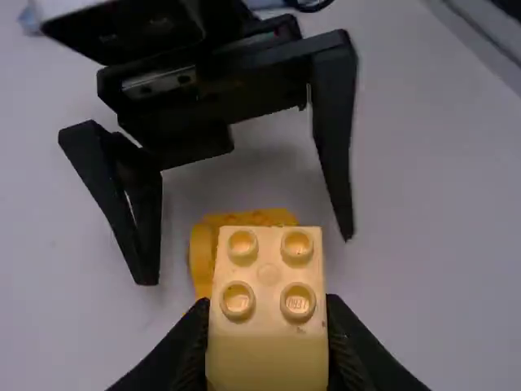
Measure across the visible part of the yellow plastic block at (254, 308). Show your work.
Physical size ~ 3.1 cm
Opposite edges: (210, 308), (326, 308)
Size in the image = 326 - 210 = 116 px
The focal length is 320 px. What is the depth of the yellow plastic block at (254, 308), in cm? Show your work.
Depth = focal length * physical size / size in the image = 320 * 3.1 / 116 = 8.6 cm
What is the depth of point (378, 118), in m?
0.26
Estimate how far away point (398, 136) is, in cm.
24.4
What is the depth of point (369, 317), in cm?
16.1
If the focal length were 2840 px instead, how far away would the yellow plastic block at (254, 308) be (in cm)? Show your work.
Depth = focal length * physical size / size in the image = 2840 * 3.1 / 116 = 75.9 cm
